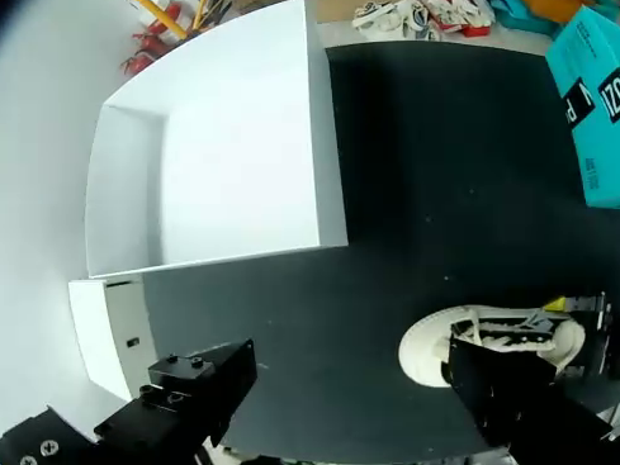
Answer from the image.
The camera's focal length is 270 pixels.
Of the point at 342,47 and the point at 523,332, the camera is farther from the point at 342,47.
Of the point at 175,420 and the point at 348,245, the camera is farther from the point at 348,245.
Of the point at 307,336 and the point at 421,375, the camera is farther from the point at 307,336.
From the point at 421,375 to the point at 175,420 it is 28.9 cm.
